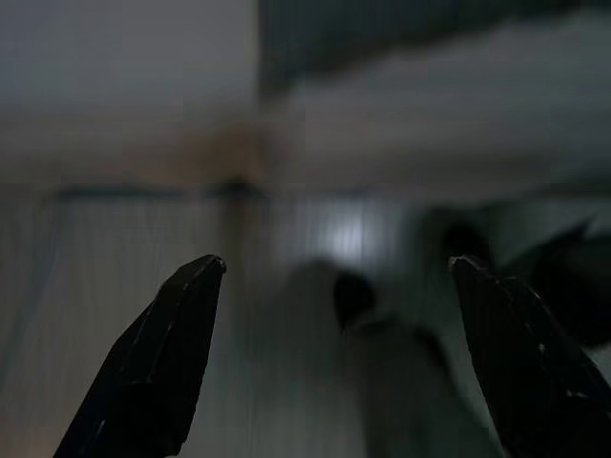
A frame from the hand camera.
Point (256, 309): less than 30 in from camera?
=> Yes.
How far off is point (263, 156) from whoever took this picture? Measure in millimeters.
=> 268
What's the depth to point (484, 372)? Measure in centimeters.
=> 8.7
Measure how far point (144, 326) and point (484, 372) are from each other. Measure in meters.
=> 0.074
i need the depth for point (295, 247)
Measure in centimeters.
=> 64.8
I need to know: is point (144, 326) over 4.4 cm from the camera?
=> Yes.
